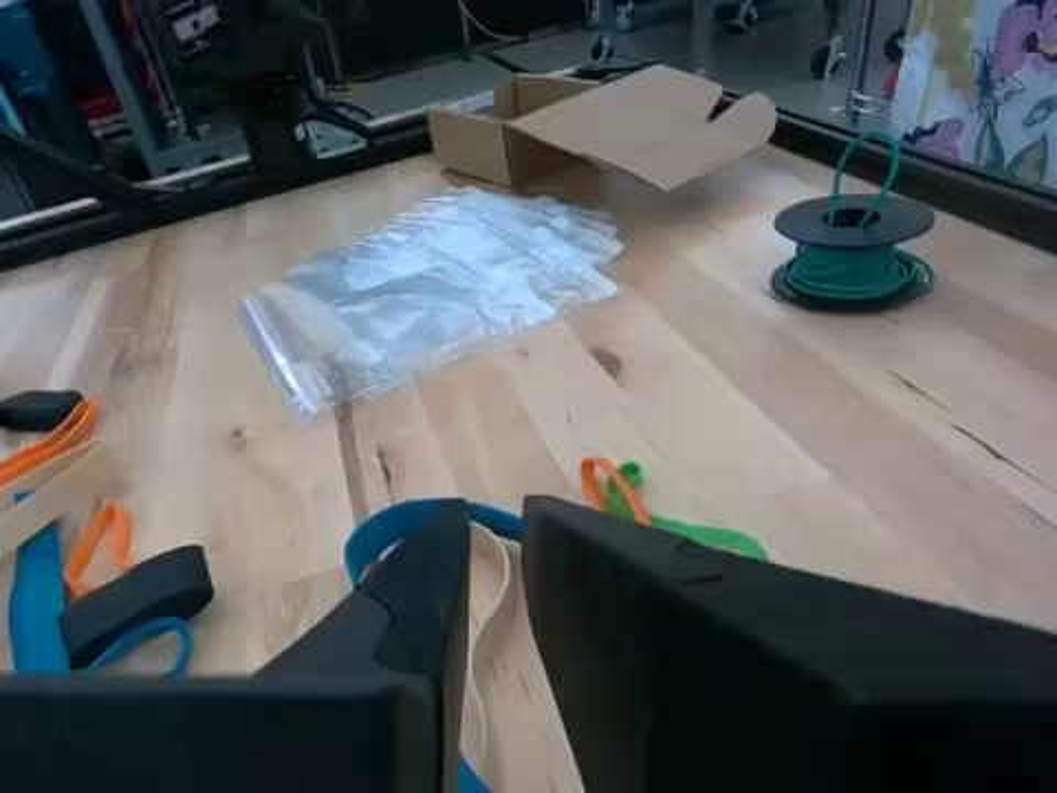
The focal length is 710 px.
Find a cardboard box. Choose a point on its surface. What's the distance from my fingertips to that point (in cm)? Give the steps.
Where the fingertips would meet: at (497, 522), depth ≈ 10.9 cm
Cardboard box: at (630, 124), depth ≈ 51.2 cm
Forward = object depth − fingertip depth = 51.2 − 10.9 = 40.3 cm
Right of the fingertips ≈ 13.6 cm
Down from the fingertips ≈ -21.8 cm
Total distance = √(forward² + right² + down²) = √(40.3² + 13.6² + (-21.8)²) = 47.8 cm
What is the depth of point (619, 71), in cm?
70.6
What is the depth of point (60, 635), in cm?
25.7
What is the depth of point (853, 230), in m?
0.330
